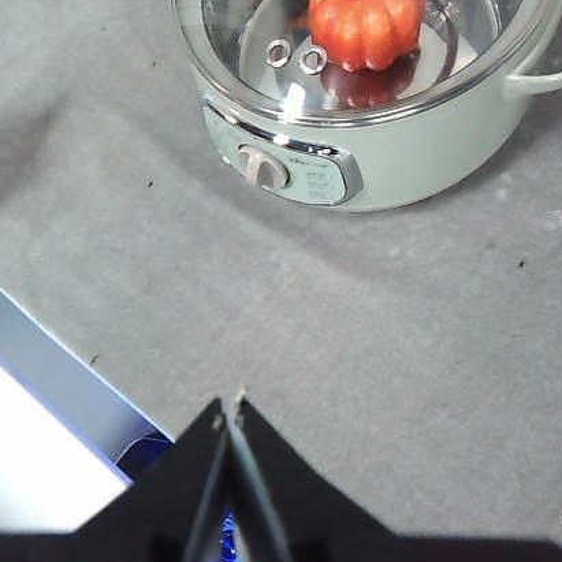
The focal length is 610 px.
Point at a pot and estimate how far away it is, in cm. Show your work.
Pixel: (424, 148)
Opposite edges: (198, 90), (554, 90)
Apparent span = 554 - 198 = 356 px
True span ≈ 21.2 cm
Distance from the camera = focal length × true span / apparent span = 610 × 21.2 / 356 = 36.3 cm
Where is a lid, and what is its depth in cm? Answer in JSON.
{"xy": [239, 15], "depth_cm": 48.5}
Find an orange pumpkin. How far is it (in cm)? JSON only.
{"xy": [368, 15], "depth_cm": 41.0}
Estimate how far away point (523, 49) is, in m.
0.346
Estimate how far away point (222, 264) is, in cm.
49.7
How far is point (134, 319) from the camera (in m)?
0.500
